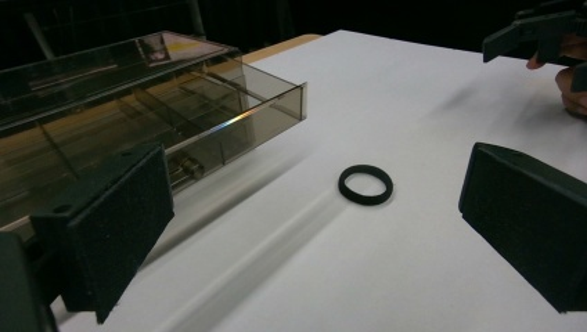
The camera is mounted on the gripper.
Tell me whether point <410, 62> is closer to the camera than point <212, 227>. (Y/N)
N
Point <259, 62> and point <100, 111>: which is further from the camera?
Point <259, 62>
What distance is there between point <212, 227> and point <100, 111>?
11.7 cm
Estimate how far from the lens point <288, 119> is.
22.1 cm
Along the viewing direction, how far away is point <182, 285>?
20.0 cm
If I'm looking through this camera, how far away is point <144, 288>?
20.1 cm
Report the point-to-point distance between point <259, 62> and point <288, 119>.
37.1 cm
